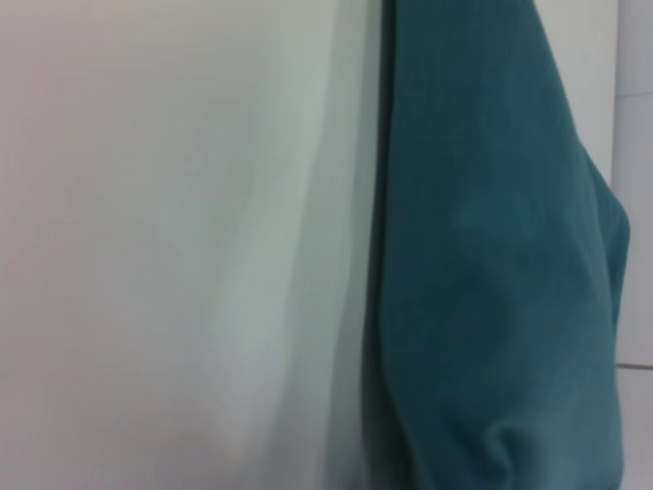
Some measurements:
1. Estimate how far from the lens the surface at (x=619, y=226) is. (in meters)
The depth is 0.372 m.
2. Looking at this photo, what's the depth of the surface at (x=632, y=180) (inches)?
It's about 32.6 in away.
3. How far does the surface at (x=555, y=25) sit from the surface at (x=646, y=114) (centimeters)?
I get 42.6 cm.
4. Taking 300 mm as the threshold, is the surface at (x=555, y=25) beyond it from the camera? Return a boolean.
True
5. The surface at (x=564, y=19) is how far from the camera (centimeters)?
The surface at (x=564, y=19) sits about 54.1 cm away.
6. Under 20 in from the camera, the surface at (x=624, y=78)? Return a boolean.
False
